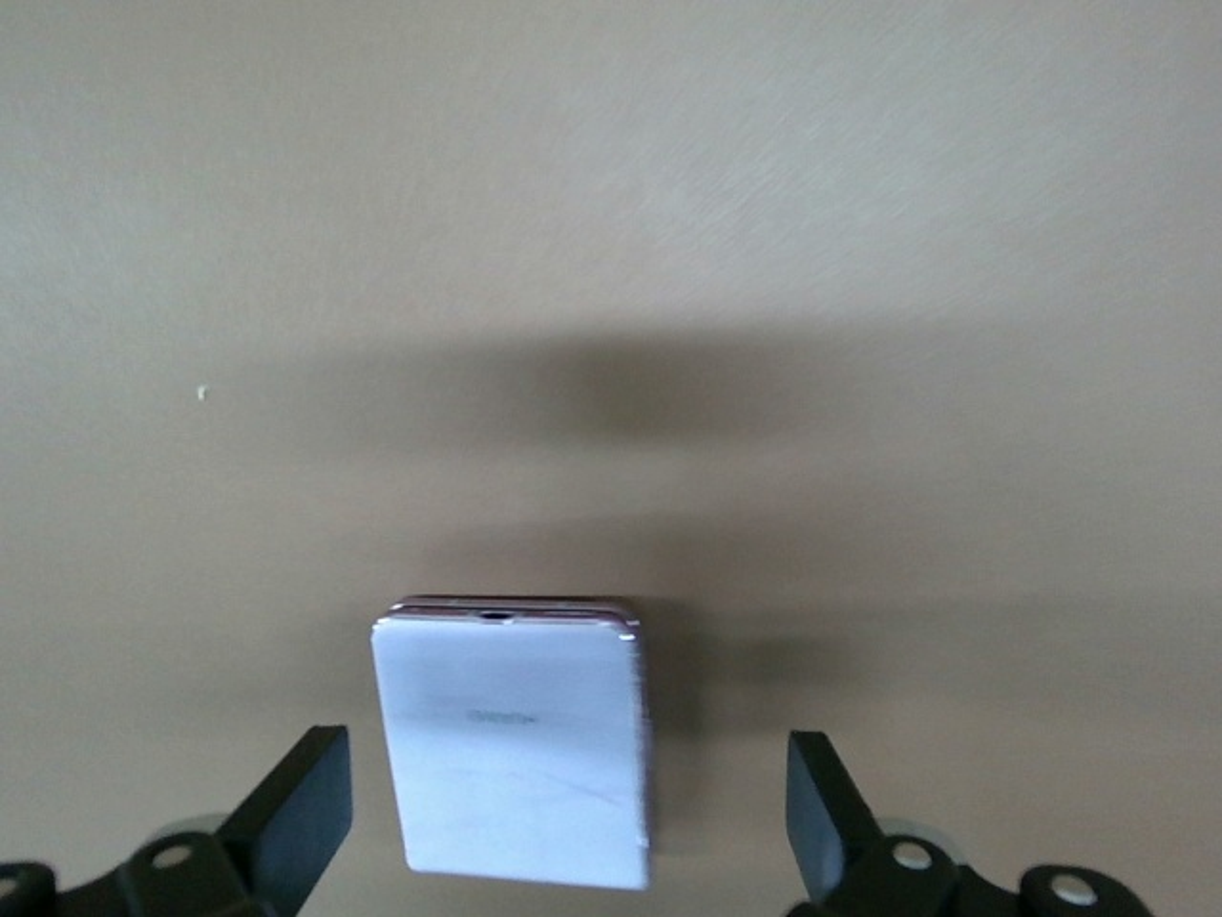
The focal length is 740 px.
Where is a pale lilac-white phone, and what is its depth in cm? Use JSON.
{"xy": [516, 721], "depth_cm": 19.9}
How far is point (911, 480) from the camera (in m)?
0.186
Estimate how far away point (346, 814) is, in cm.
14.8
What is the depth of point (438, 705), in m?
0.201
